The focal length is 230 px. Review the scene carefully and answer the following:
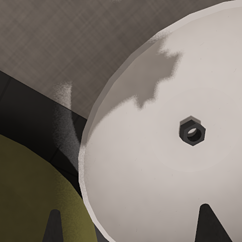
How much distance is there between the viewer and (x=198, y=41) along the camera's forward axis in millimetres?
141

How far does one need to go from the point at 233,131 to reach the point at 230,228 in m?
0.076

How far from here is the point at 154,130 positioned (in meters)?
0.181

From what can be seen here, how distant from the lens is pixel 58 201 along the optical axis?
0.595ft

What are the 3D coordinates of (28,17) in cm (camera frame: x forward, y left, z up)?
(14.7, 5.9, 6.7)

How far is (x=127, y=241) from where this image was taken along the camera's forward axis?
160 mm

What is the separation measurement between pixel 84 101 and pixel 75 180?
69 millimetres

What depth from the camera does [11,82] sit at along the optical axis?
159mm

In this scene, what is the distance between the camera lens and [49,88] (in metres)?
0.165

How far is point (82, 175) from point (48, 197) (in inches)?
2.74

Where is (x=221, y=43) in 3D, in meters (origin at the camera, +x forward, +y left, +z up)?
(0.146, -0.061, 0.047)

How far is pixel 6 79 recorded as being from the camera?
0.158m

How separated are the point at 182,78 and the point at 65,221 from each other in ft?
0.479

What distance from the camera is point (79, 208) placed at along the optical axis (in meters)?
0.179

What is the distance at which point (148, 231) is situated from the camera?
6.98 inches

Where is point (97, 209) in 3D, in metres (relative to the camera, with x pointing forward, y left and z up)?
(0.147, 0.015, -0.055)
